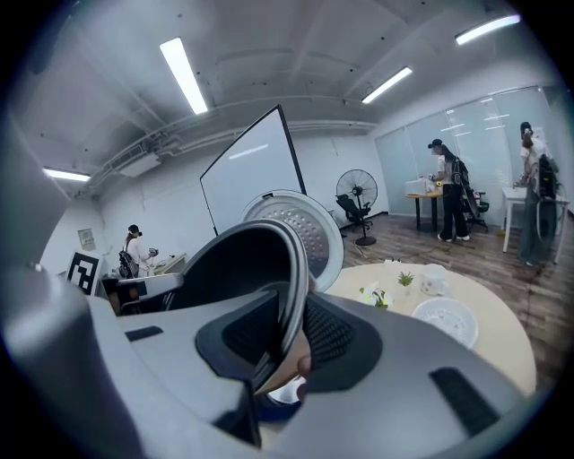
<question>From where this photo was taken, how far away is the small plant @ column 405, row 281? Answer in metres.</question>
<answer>0.409</answer>
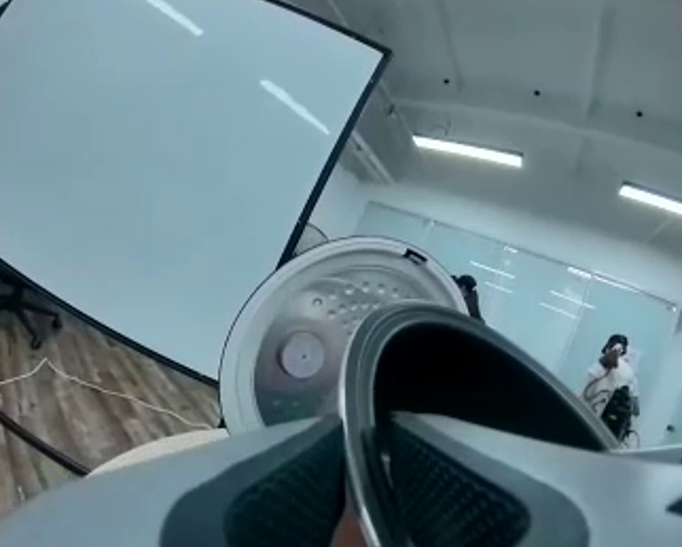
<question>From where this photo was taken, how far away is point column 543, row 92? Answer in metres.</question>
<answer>2.731</answer>
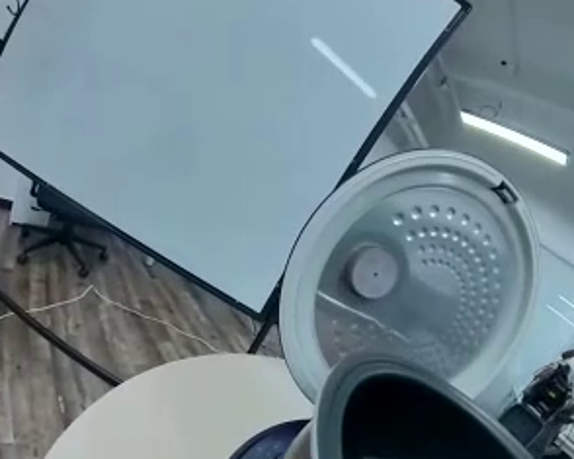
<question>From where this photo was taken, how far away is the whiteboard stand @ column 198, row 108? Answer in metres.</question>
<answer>0.656</answer>
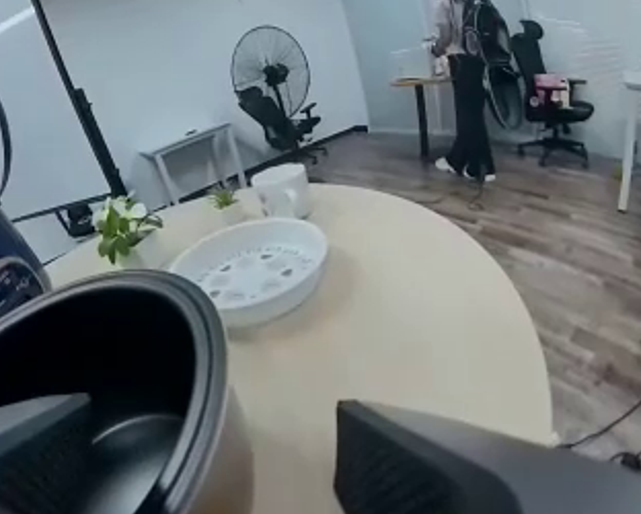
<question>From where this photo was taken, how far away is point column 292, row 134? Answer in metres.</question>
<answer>3.252</answer>
